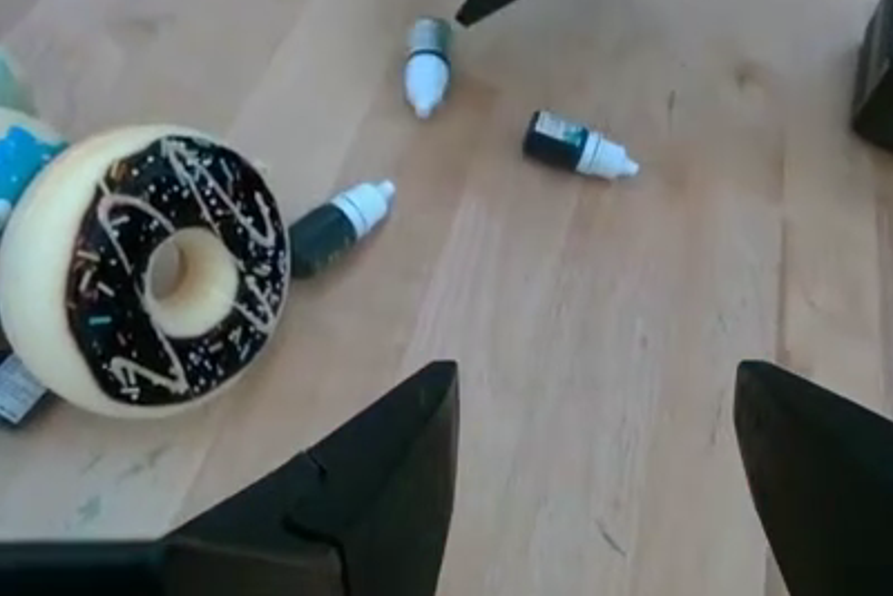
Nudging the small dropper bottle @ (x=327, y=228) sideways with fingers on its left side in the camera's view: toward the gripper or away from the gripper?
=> Toward the gripper
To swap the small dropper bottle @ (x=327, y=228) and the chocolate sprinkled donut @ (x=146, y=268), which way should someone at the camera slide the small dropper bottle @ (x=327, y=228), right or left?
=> Left
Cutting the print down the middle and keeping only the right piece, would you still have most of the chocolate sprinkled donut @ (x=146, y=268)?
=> No
